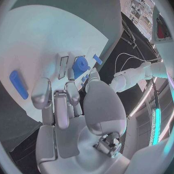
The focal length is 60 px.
closest between point (58, 71) and point (53, 50):
Point (53, 50)
depth at point (65, 76):
160mm
camera depth of point (77, 37):
97mm
point (78, 61) z distance from camera:
111mm
